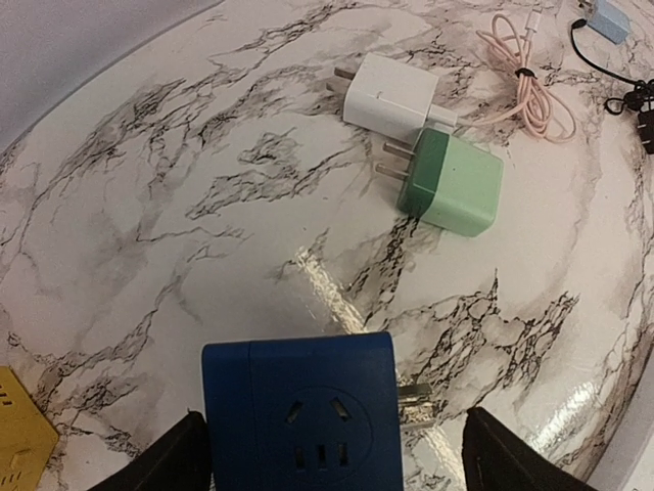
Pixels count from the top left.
[request] Does the right side of the frame lie nearer to the green plug adapter than the left side does?
[reply] yes
[request] If this image were rotated 180 degrees, on which side of the green plug adapter would the blue cube socket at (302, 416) be, left or right?
[reply] right
[request] A scanner reads this picture one horizontal line at a time, beginning with the top line. Which of the blue cube socket or the green plug adapter does it reach first?
[reply] the green plug adapter
[request] Suppose a cable pulls the green plug adapter and the blue cube socket toward the lens at the same speed. Does the green plug adapter arrive first?
[reply] no
